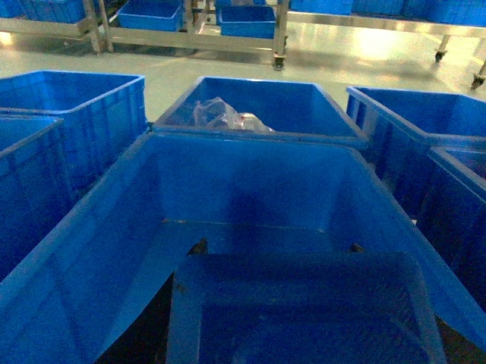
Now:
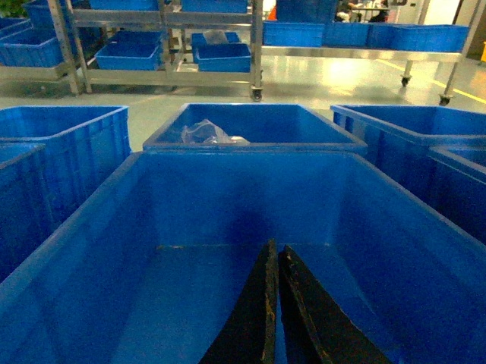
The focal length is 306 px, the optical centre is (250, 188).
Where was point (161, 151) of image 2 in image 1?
[169, 134]
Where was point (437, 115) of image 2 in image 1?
[457, 106]
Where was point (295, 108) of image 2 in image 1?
[311, 89]
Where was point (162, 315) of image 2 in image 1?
[162, 284]
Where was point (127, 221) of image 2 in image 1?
[134, 200]
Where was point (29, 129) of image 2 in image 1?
[51, 94]
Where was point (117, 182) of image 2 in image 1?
[125, 166]
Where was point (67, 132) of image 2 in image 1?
[84, 105]
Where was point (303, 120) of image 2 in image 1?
[316, 103]
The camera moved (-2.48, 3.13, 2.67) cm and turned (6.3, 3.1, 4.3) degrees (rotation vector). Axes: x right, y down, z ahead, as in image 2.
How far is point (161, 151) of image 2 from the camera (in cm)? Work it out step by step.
Same point in image 1: (169, 134)
Lens distortion: small
With the camera's turn undone = (169, 134) rotated by (-6.3, -3.1, -4.3) degrees = (150, 174)
Parallax in y = 174 - 151 = 23 px
Pixels from centre = 174 - 188 = -14 px
Depth = (focal length * move down - pixels from centre * move ahead) / parallax = (306 * 3.13 - (-14) * 2.67) / 23 = (957.78 - (-37.38)) / 23 = 995.16 / 23 = 43.3 cm
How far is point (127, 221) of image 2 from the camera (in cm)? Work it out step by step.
Same point in image 1: (134, 200)
Lens distortion: small
With the camera's turn undone = (134, 200) rotated by (-6.3, -3.1, -4.3) degrees = (116, 244)
Parallax in y = 244 - 221 = 23 px
Pixels from centre = 244 - 188 = 56 px
Depth = (focal length * move down - pixels from centre * move ahead) / parallax = (306 * 3.13 - 56 * 2.67) / 23 = (957.78 - 149.52) / 23 = 808.26 / 23 = 35.1 cm
